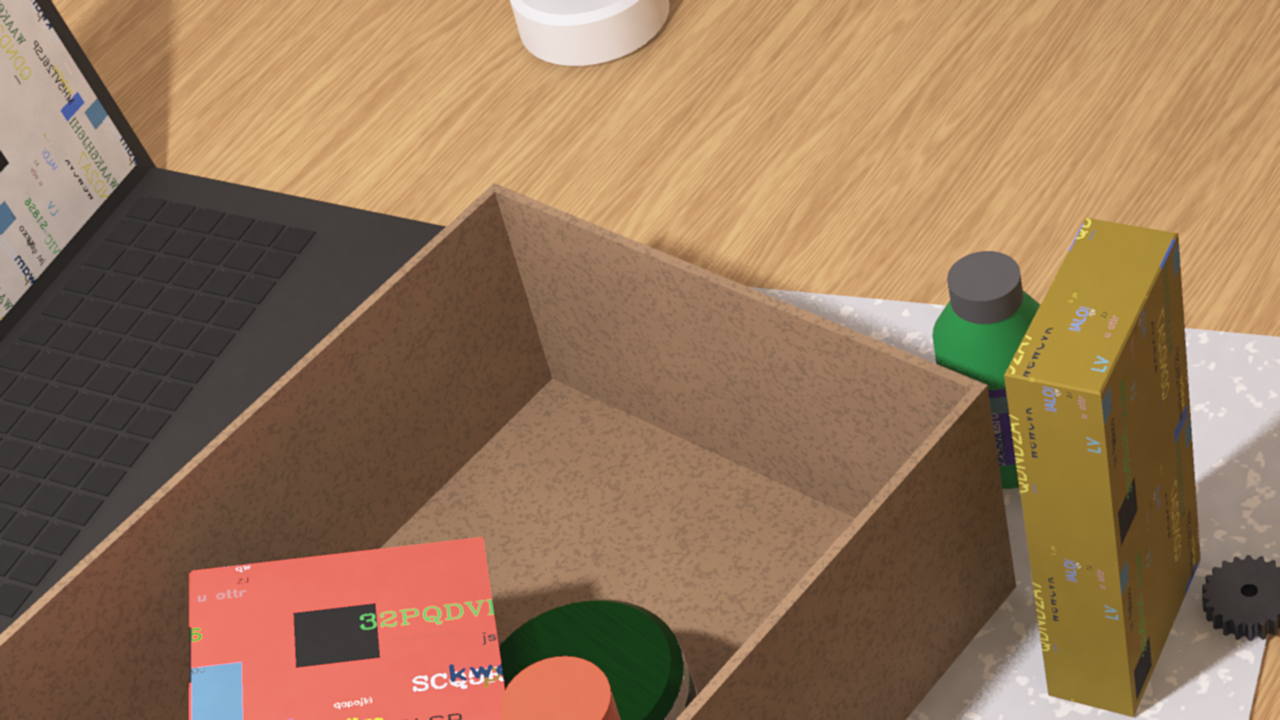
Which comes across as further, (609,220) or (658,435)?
(609,220)

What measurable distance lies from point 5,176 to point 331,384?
0.296 metres

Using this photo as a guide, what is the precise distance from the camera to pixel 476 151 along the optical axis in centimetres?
135.9

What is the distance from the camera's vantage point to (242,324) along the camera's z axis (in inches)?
50.27

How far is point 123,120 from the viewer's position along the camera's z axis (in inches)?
53.77

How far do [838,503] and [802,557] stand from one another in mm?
30

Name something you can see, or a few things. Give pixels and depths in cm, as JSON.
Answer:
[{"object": "box", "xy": [1107, 462], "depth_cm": 91.9}, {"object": "gear", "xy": [1243, 597], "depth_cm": 104.1}]

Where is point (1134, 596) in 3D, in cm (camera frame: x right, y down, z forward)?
(18.7, 9.0, 98.6)

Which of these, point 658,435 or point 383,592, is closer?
point 383,592

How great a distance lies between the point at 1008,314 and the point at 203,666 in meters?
0.352

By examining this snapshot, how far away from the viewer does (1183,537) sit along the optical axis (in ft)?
3.399

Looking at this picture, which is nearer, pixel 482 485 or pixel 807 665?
pixel 807 665

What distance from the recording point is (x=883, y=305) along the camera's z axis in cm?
121.4

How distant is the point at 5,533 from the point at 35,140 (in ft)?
0.731

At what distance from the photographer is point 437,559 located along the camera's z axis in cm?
103.6

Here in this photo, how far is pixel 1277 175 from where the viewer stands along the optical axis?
1228 mm

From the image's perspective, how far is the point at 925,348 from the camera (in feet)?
3.898

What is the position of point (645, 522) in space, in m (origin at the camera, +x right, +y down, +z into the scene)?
(0.002, 0.071, 1.141)
